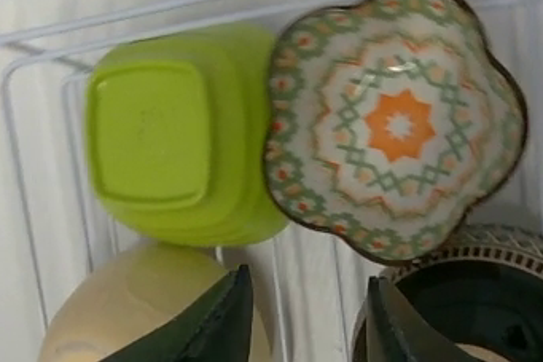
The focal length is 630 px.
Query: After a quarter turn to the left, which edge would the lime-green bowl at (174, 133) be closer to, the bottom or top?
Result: Bottom
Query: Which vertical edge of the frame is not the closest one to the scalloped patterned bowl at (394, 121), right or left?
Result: Left
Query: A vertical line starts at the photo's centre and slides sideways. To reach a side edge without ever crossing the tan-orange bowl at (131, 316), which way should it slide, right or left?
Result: Right
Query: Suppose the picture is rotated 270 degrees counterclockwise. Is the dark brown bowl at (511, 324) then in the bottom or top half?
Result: Bottom
